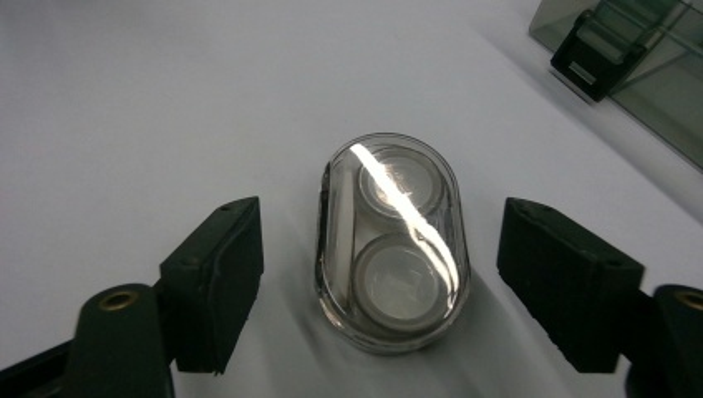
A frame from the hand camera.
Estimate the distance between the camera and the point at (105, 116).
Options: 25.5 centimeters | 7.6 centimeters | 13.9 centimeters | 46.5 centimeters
13.9 centimeters
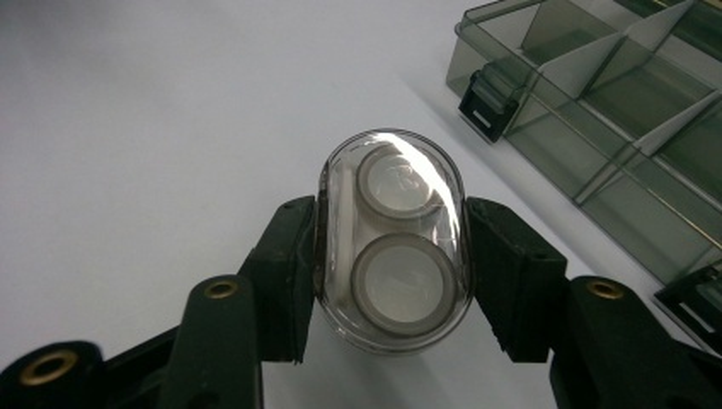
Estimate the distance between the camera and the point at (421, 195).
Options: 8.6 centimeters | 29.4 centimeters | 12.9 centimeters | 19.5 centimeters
8.6 centimeters
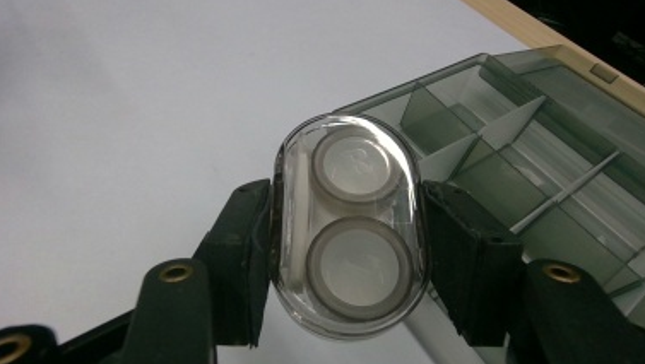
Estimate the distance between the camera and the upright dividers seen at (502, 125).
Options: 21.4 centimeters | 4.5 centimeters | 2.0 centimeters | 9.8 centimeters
21.4 centimeters
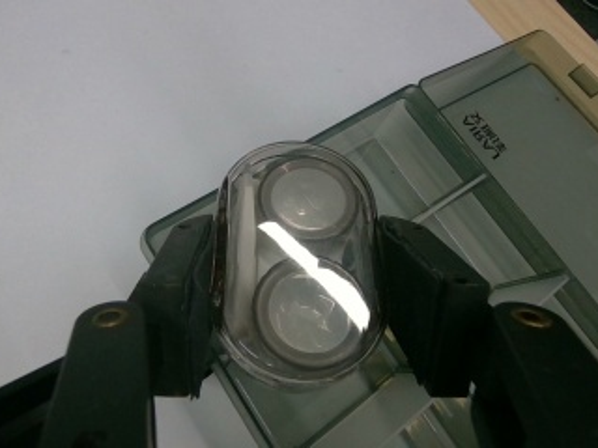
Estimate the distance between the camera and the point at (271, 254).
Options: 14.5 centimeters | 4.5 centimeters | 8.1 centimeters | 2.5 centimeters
8.1 centimeters
